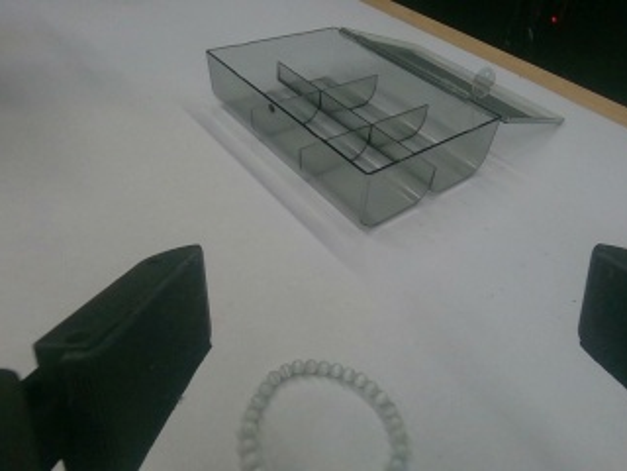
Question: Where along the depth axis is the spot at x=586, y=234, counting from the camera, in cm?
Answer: 26.7 cm

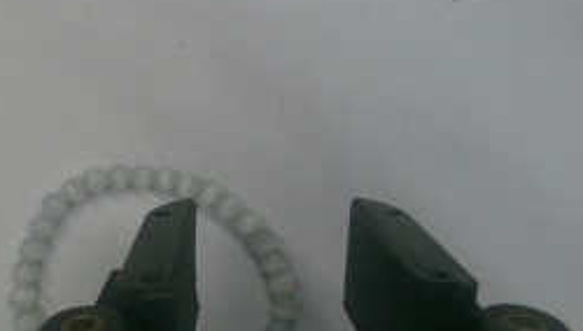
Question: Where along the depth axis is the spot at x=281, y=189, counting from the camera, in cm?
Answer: 13.1 cm

